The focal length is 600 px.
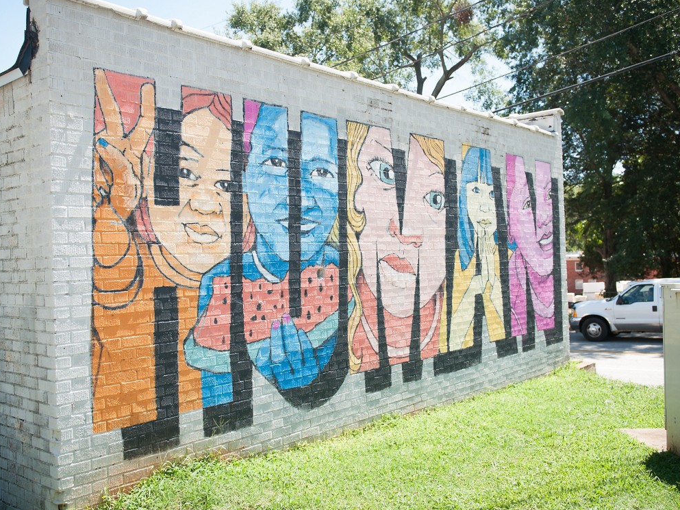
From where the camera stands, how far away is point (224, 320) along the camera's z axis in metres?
5.95

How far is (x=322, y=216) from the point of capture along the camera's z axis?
7079 mm

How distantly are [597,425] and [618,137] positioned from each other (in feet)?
56.6

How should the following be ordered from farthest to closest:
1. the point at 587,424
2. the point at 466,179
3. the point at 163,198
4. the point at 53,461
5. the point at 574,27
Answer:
the point at 574,27, the point at 466,179, the point at 587,424, the point at 163,198, the point at 53,461

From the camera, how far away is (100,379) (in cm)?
493

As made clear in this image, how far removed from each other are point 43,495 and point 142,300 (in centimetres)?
173

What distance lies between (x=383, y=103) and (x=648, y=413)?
5.53 metres

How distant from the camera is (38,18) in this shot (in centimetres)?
472

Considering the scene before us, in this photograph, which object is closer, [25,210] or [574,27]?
[25,210]

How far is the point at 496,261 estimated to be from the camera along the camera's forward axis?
33.4 ft

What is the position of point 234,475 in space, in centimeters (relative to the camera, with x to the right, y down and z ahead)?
(-97, 202, 551)

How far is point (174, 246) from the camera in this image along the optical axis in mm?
5542

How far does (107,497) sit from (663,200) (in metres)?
22.5

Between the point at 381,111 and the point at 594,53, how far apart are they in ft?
49.7

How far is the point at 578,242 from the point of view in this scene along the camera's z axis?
4626 cm

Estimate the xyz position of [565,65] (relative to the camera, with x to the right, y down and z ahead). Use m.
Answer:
(8.04, -6.79, 21.90)

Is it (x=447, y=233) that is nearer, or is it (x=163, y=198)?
(x=163, y=198)

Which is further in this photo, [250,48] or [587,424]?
[587,424]

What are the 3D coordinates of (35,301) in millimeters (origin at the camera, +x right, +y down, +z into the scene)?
(-2506, 383, 4828)

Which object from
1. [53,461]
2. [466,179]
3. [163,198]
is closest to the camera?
[53,461]

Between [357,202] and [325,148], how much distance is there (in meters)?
0.84

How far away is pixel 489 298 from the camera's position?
999 cm

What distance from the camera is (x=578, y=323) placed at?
1936cm
